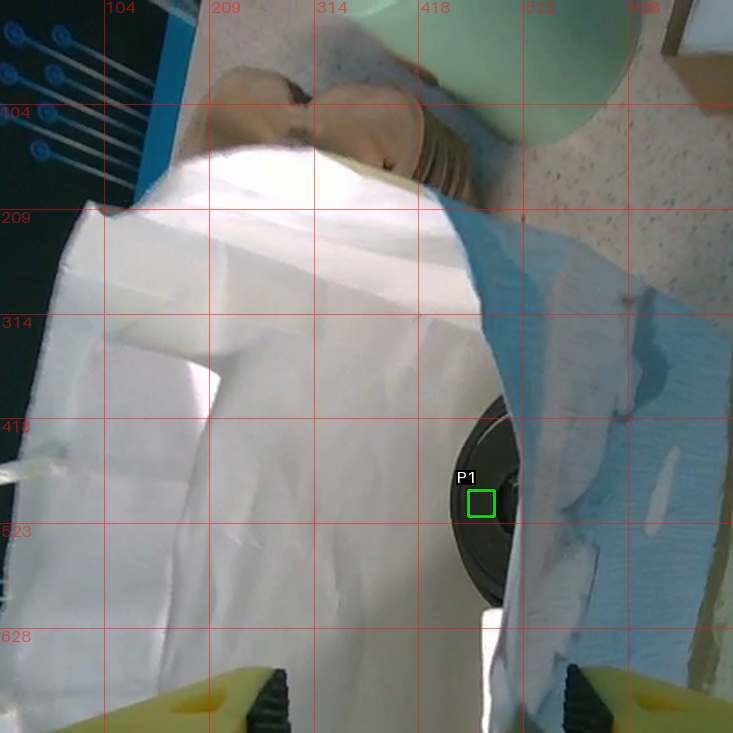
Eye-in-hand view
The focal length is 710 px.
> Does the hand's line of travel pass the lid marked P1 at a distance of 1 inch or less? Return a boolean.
false
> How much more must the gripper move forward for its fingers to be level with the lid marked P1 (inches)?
5.6
